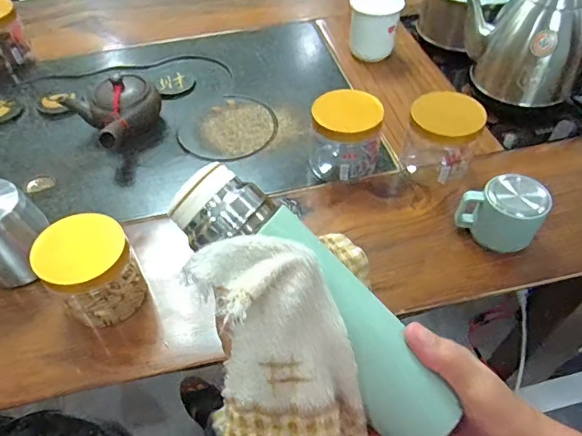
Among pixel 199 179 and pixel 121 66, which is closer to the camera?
pixel 199 179

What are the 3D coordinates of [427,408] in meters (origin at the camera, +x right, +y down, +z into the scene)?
(0.089, 0.126, 0.284)

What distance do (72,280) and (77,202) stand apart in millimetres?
193

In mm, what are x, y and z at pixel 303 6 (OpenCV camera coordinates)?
(21, -365, 866)

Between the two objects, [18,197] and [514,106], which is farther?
[514,106]

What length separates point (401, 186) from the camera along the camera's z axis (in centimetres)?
57.4

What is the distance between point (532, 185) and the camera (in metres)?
0.484

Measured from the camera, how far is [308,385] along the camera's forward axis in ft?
0.816

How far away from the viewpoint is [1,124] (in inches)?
26.26

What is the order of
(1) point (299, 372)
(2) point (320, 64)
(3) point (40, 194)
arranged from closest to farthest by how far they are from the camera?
(1) point (299, 372) < (3) point (40, 194) < (2) point (320, 64)

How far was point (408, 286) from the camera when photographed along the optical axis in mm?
468

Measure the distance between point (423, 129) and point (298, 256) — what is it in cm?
33.8

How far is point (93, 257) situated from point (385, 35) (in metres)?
0.531

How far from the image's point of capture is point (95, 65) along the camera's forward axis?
2.490 ft

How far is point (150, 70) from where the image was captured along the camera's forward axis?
0.739 metres

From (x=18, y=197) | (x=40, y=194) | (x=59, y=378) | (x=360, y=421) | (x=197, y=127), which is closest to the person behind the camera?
(x=360, y=421)

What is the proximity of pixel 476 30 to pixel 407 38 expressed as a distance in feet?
0.529

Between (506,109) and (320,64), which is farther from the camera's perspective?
(320,64)

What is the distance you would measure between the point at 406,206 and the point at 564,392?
1.068 meters

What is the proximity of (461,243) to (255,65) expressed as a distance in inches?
16.93

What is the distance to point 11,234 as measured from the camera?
45.5 centimetres

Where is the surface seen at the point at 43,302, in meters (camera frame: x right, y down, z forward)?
(-0.258, 0.090, 0.458)

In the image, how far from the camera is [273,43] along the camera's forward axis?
78.3cm
